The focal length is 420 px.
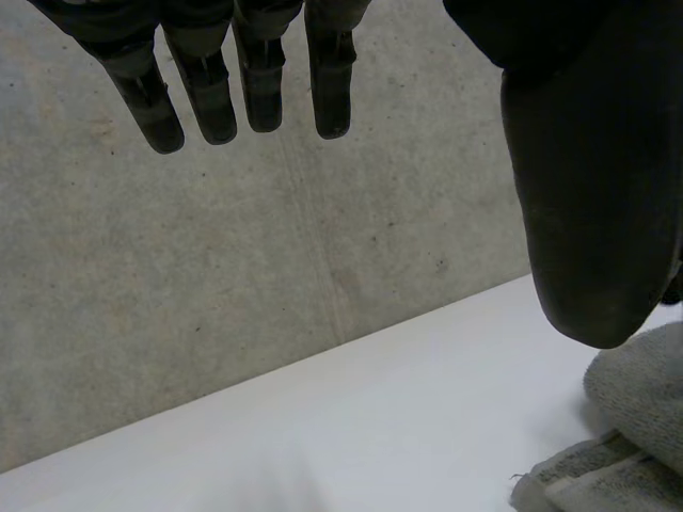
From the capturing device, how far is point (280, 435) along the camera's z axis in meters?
0.44

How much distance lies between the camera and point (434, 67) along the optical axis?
0.73 metres

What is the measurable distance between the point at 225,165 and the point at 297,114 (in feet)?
0.46

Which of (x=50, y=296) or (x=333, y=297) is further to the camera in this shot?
(x=333, y=297)

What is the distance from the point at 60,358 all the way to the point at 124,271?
0.14 meters

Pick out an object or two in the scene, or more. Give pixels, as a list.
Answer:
- towel [640, 404]

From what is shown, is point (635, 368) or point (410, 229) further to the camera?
point (410, 229)

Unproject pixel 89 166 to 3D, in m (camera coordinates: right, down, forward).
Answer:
(-0.348, -0.127, 0.570)

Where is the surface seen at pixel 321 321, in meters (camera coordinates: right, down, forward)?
(-0.034, 0.101, 0.683)

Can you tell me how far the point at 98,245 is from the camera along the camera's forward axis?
578 millimetres

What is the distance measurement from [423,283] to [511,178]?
27.0cm

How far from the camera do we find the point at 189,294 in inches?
24.31

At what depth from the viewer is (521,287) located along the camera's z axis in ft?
2.42

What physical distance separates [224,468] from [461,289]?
0.52m

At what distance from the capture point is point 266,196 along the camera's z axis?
64.9 centimetres

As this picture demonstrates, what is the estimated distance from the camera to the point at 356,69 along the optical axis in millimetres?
687

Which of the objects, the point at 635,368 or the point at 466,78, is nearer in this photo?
the point at 635,368

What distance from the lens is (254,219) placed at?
0.64 meters
